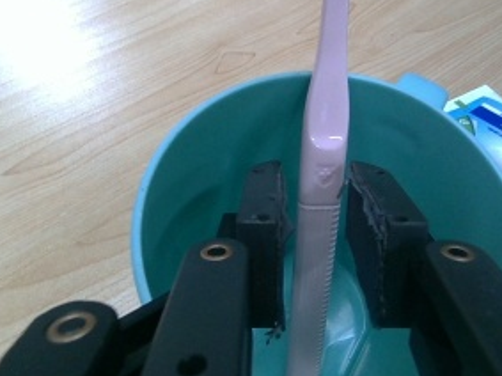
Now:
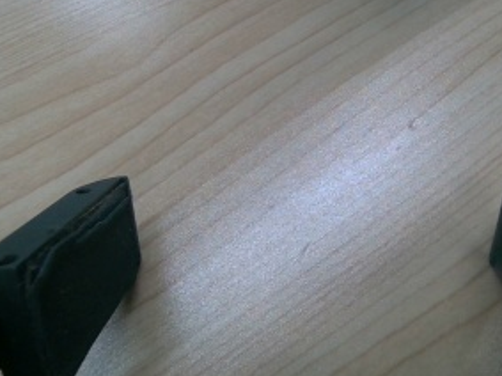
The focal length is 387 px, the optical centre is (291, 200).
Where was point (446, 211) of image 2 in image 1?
out of view
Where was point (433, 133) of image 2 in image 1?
out of view
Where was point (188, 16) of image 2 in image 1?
out of view
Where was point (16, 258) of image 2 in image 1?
on the gripper
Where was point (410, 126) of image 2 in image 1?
out of view
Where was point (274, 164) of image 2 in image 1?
out of view
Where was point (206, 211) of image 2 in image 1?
out of view
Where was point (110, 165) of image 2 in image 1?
out of view
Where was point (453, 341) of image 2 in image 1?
out of view
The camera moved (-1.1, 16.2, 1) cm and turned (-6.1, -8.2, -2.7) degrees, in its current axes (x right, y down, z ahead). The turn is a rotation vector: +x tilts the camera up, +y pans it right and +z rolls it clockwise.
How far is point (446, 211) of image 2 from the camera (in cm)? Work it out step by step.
In image 1: out of view, so can't triangulate
Depth by eye ≈ 10.6 cm
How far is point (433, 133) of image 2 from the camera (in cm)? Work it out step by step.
In image 1: out of view, so can't triangulate
Depth by eye ≈ 11.5 cm
